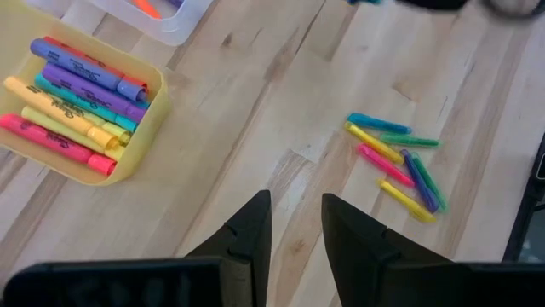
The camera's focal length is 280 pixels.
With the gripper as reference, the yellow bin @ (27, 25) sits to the left.
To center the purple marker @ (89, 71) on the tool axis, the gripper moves 20.3 cm left and 4.1 cm up.
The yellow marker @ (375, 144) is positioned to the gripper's right.
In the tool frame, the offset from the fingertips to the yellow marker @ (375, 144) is 11.6 cm right, 4.9 cm down and 23.5 cm forward.
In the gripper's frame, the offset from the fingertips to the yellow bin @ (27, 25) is 27.0 cm left, 8.6 cm up and 21.9 cm forward.
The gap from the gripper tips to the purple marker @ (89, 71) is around 28.8 cm.
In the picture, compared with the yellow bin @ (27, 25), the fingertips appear lower.
